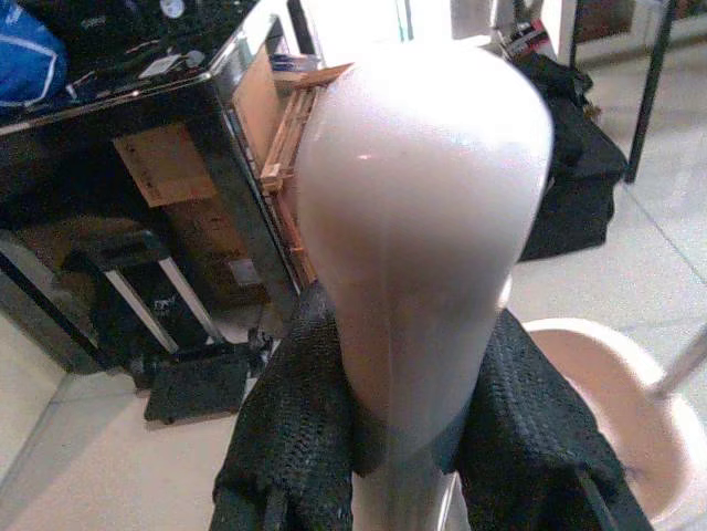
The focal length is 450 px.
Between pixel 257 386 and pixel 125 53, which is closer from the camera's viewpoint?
pixel 257 386

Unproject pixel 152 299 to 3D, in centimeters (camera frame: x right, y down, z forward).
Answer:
(-50.8, 8.3, 111.8)

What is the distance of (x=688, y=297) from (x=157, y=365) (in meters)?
1.264

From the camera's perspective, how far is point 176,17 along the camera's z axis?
981 millimetres

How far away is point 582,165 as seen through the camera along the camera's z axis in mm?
1049

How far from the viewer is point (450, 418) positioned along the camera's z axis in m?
0.065

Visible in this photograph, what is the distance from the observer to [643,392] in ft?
1.475

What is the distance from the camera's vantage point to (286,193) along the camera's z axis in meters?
0.947

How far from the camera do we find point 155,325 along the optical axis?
1.054 meters

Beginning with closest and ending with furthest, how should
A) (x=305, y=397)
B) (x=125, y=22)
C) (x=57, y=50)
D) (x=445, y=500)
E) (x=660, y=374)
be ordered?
(x=305, y=397) < (x=445, y=500) < (x=660, y=374) < (x=57, y=50) < (x=125, y=22)

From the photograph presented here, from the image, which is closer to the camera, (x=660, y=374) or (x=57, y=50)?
(x=660, y=374)

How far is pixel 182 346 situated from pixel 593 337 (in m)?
0.969

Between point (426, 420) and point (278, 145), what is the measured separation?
1.013 metres

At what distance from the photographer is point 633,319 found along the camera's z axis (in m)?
0.989

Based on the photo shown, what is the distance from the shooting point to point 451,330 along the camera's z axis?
5.5cm

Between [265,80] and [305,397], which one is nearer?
[305,397]

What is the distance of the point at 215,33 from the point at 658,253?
44.85 inches

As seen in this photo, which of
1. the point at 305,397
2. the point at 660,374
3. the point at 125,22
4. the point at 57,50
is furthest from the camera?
the point at 125,22

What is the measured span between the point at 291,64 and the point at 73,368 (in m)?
1.105

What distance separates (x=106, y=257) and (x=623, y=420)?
2.993 feet

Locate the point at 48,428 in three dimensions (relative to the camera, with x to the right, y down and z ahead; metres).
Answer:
(-0.781, 0.410, 1.134)

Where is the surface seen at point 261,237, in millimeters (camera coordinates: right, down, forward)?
(-206, -60, 965)

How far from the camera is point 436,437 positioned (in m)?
0.067
